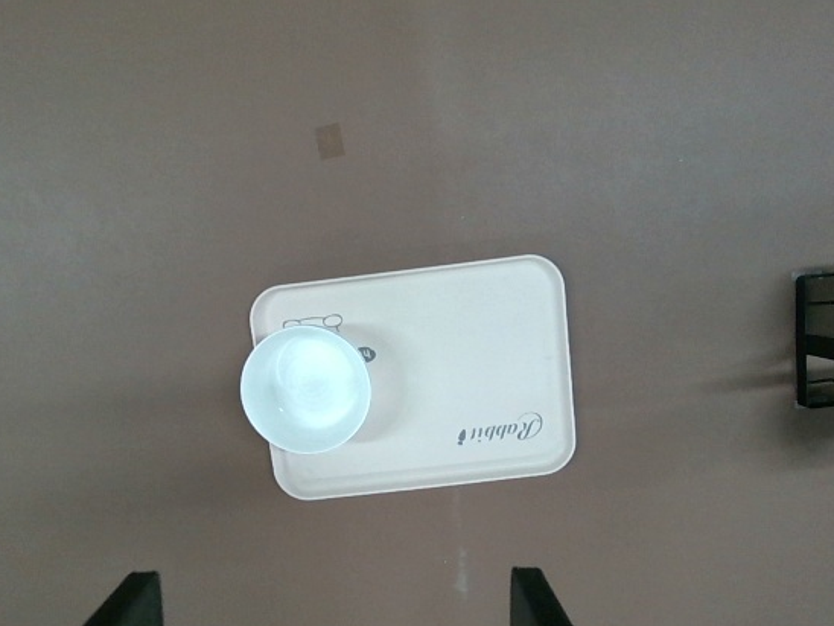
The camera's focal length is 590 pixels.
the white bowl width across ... 4.7 inches
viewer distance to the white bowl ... 22.7 inches
